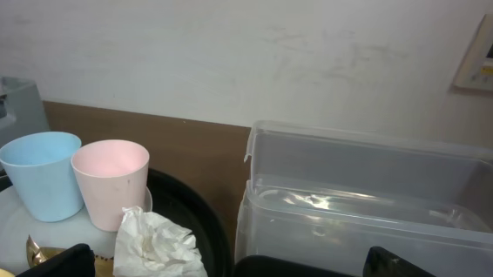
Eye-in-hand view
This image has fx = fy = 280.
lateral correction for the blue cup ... Left 22 centimetres.
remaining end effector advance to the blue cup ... 21 centimetres.
